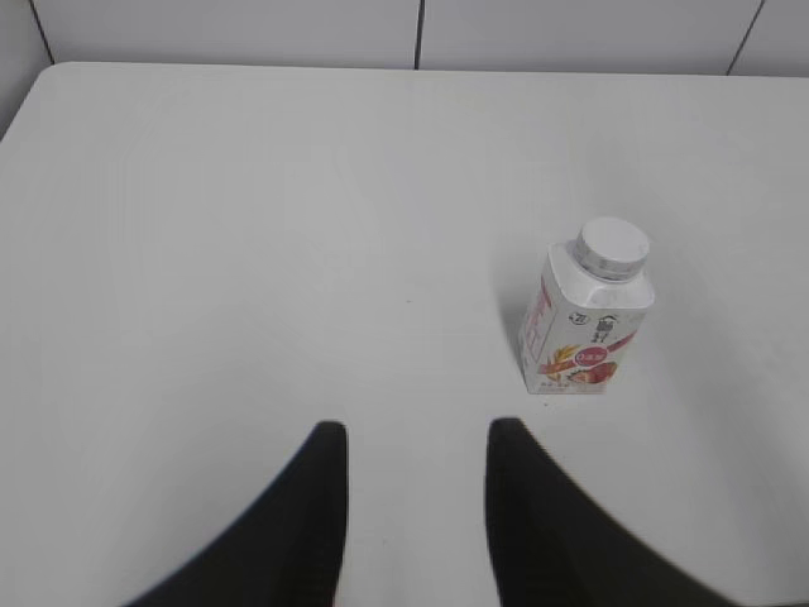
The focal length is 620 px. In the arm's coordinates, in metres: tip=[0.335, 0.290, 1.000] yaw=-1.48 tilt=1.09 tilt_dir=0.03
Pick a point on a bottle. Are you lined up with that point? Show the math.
Bottle: at (584, 324)
Spot straight below the gripper: below the picture
Gap right in the picture ≈ 0.116 m
Gap up in the picture ≈ 0.165 m
Picture right, in the arm's axes = (cos(yaw), sin(yaw)) = (cos(-1.48), sin(-1.48)) = (0.091, -0.996)
Picture up, in the arm's axes = (-sin(yaw), cos(yaw)) = (0.996, 0.091)
Move = gap right × picture right + gap up × picture up = 0.116 × (0.091, -0.996) + 0.165 × (0.996, 0.091) = (0.175, -0.101) m
New position = tip + move = (0.335, 0.290) + (0.175, -0.101) = (0.510, 0.189) m
Length of the move = √(0.175² + (-0.101)²) = 0.202 m
Lined up (within 0.02 m)? 0.202 ≥ 0.02, so no
